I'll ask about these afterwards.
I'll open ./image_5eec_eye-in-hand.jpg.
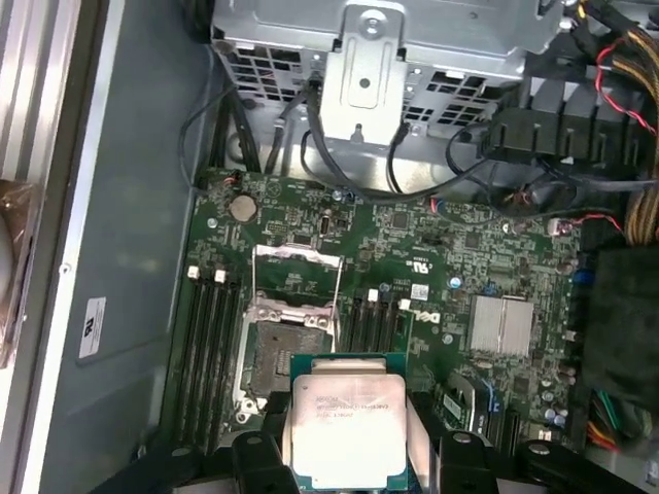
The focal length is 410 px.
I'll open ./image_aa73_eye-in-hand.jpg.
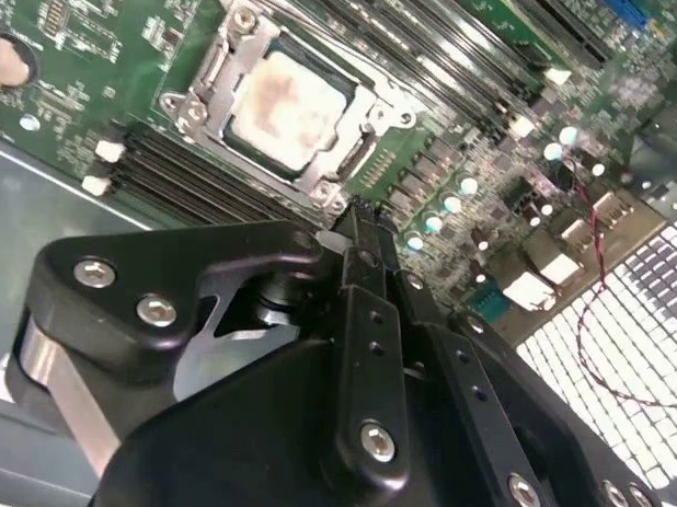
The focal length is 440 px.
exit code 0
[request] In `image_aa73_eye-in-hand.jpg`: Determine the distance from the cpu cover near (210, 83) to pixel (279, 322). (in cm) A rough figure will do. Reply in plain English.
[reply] It comes to 13 centimetres.
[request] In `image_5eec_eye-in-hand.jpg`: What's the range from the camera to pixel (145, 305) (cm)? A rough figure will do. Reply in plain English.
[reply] 27 centimetres or so.
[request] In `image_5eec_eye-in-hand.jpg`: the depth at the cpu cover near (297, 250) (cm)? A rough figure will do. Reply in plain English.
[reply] It's about 32 centimetres away.
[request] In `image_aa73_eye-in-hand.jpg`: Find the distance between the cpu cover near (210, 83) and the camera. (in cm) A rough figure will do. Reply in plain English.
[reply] I'd say 19 centimetres.
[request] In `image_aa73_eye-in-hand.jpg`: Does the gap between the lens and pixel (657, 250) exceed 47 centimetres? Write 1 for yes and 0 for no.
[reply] 0
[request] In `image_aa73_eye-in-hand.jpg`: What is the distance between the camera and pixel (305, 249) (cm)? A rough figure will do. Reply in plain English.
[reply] 11 centimetres.
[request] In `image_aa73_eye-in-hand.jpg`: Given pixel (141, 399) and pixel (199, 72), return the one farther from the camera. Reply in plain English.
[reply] That would be pixel (199, 72).
